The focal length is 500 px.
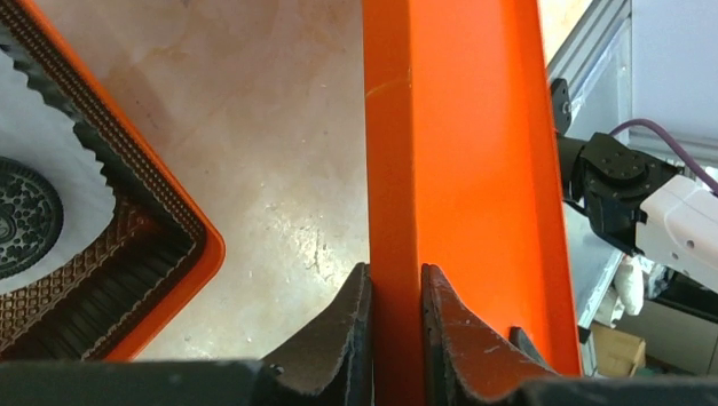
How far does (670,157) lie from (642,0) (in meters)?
0.24

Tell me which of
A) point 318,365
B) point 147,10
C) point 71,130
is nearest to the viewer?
point 318,365

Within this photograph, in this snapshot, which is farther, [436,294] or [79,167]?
[79,167]

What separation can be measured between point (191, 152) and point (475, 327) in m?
0.20

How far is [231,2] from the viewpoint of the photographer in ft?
0.80

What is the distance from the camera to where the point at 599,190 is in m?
0.42

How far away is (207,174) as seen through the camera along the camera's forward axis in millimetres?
260

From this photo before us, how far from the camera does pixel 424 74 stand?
0.18 m

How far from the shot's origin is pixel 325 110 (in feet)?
1.00

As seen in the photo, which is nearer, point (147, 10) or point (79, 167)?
point (79, 167)

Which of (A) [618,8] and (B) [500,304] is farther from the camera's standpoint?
(A) [618,8]

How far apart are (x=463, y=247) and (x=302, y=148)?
0.465ft

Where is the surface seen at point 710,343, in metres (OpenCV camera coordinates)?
(2.768, 1.111, 3.637)

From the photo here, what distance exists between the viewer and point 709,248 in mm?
352

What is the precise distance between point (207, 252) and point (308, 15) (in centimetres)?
14.7

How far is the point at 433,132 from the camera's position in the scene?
0.18 meters

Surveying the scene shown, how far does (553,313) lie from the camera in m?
0.30

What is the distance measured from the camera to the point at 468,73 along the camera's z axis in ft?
0.72

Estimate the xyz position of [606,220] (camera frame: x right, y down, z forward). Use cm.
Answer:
(22.3, 1.5, 42.7)

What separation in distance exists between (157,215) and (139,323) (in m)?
0.04

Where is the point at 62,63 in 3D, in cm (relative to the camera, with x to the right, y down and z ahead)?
(-9.0, -4.3, 15.8)

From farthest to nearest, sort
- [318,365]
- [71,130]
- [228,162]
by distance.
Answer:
[228,162], [71,130], [318,365]

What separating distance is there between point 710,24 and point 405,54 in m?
0.66
